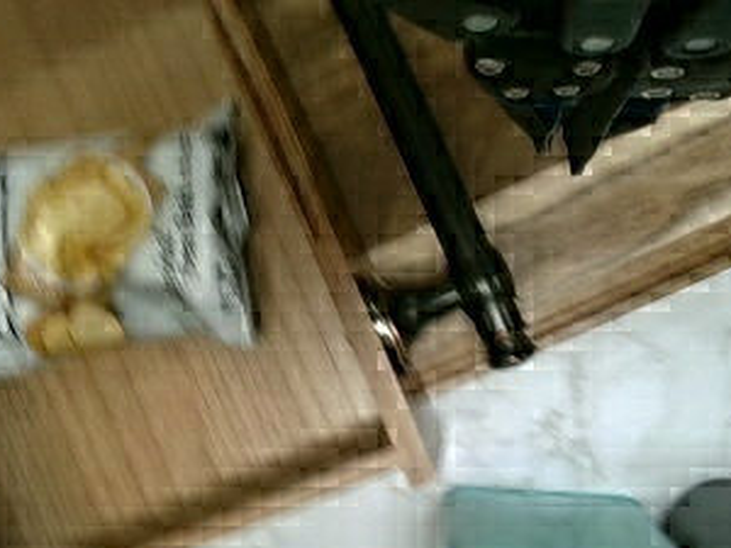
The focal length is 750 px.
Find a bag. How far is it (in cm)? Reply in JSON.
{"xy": [84, 261], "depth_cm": 36.5}
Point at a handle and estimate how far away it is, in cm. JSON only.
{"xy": [439, 183], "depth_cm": 34.9}
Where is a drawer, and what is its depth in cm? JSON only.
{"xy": [157, 427], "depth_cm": 40.7}
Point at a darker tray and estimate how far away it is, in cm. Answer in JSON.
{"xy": [717, 183], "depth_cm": 40.9}
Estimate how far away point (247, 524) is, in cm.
33.7
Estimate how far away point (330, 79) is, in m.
0.423
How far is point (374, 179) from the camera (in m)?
0.420
